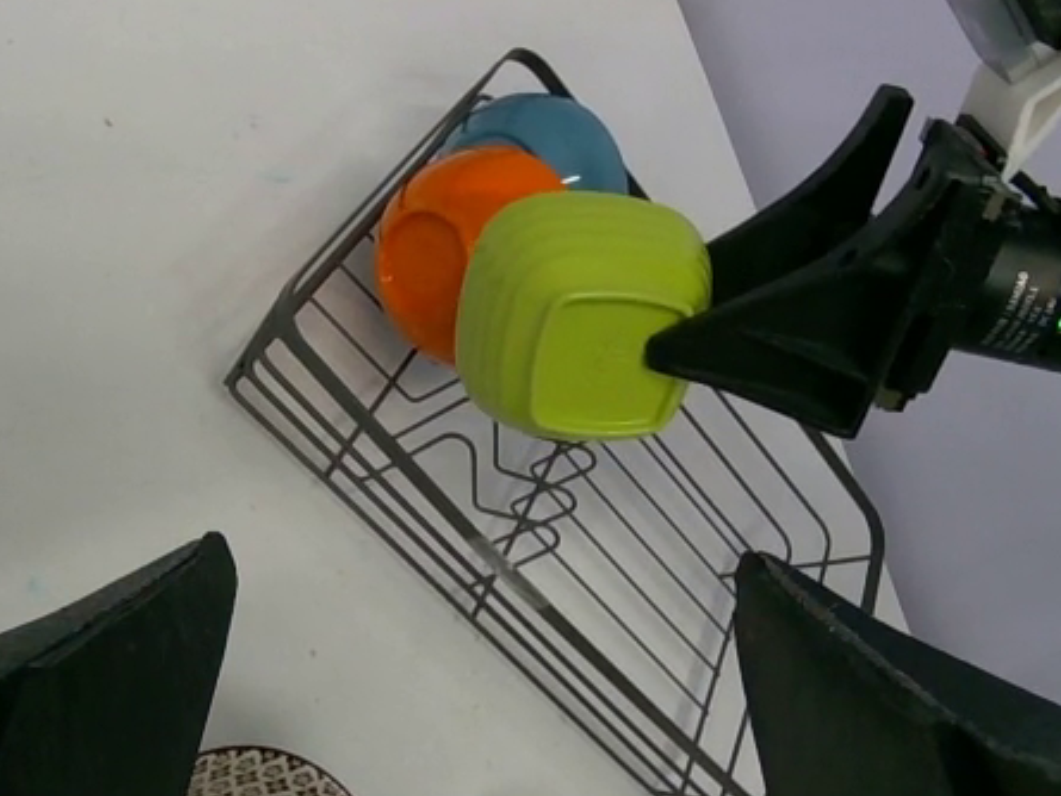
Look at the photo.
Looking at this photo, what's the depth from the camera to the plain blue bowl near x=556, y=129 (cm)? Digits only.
47.0

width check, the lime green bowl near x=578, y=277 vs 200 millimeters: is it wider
No.

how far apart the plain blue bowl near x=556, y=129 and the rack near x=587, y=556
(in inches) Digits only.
10.2

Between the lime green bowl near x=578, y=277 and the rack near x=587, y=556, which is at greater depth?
rack

